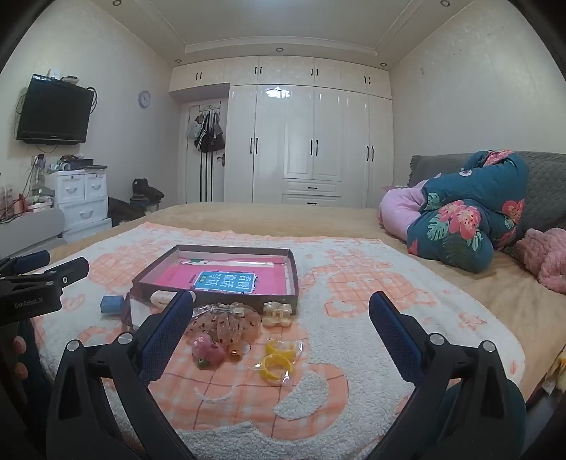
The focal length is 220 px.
**Camera-to-spot at pixel (150, 236) range (centimeters)? Tell me briefly.**
Estimated at 70.6 cm.

**Now find how far the spot at pixel (150, 236) is from the spot at pixel (207, 314). Report lengths in centimeters. Tell me briefly.**
Best guess: 59.6 cm.

**Does the camera see the spot at pixel (166, 383) from a shorter distance than the spot at pixel (240, 126)?**
Yes

